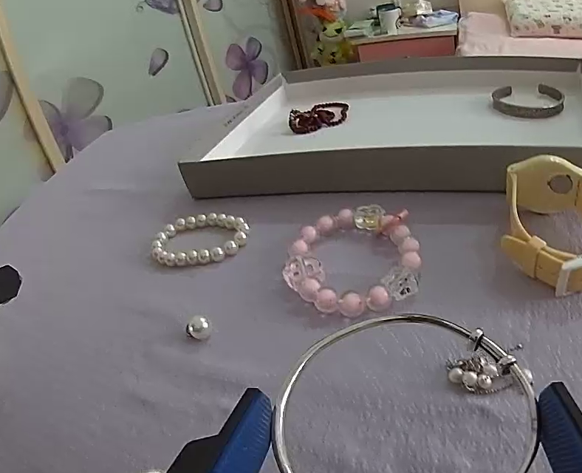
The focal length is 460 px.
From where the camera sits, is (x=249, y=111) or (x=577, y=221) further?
(x=249, y=111)

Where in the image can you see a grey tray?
[408,171]

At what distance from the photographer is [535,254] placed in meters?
0.19

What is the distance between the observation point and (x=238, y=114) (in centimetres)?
43.5

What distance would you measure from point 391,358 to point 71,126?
1.23 meters

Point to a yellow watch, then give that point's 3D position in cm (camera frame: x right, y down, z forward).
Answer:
[557, 225], at (15.0, -0.9, 22.9)

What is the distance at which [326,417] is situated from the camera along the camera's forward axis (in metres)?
0.18

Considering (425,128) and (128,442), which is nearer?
(128,442)

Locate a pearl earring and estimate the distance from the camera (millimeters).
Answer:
(197,327), 239 millimeters

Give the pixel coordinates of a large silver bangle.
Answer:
(405,429)

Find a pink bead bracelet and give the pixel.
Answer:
(352,264)

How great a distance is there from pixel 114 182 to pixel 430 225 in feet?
1.19

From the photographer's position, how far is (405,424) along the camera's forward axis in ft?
0.54

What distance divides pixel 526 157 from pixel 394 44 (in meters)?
1.84

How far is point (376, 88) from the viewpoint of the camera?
0.46 m

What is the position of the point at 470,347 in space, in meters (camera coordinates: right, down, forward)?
(0.078, 0.049, 0.184)

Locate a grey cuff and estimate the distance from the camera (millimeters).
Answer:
(528, 102), 360 millimeters

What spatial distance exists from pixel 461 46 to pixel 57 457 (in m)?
1.77

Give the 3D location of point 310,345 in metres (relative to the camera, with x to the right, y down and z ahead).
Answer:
(0.009, 0.052, 0.215)

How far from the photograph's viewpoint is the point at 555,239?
22.0 centimetres

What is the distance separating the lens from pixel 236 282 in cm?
27.2

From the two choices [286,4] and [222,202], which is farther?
[286,4]

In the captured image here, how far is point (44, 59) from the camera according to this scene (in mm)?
1038
